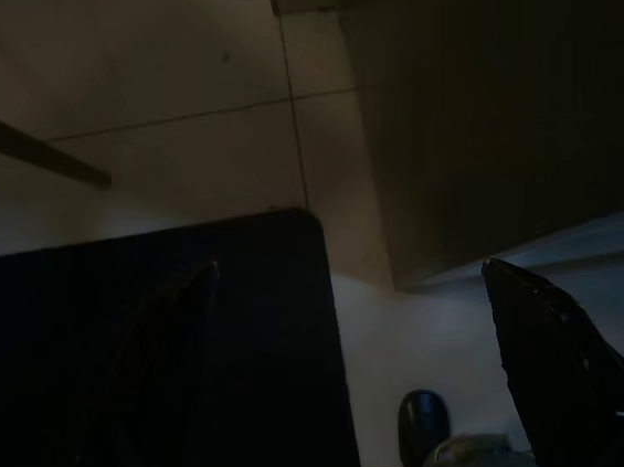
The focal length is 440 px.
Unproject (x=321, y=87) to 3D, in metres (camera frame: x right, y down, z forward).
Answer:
(0.017, -0.244, 0.739)

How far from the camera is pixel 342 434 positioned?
629 millimetres

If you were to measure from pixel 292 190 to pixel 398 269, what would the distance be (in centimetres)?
21.3

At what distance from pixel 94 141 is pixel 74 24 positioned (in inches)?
9.87

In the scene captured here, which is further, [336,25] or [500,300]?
[336,25]

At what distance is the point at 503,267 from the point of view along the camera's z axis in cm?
10.0

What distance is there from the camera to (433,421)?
60.0 cm

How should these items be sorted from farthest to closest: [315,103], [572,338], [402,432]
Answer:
[315,103] → [402,432] → [572,338]

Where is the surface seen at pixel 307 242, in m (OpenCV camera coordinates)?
(-0.006, 0.013, 0.684)

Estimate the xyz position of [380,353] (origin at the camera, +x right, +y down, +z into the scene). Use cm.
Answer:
(10.1, 17.7, 64.5)

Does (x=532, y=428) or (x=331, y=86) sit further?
(x=331, y=86)

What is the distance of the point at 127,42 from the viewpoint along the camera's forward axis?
0.840 metres

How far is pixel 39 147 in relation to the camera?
0.639 metres

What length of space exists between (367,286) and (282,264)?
0.134 meters

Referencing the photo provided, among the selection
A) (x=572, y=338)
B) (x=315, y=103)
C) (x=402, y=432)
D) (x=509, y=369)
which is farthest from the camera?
(x=315, y=103)

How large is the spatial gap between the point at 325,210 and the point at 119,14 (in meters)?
0.569

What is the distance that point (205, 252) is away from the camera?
699 mm

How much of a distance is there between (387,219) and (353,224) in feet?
0.199

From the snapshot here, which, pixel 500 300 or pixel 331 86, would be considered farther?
pixel 331 86

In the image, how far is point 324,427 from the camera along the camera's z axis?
63.2 centimetres

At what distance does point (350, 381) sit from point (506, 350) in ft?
1.889

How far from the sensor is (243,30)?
2.581 feet

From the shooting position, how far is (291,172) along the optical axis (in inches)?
28.05
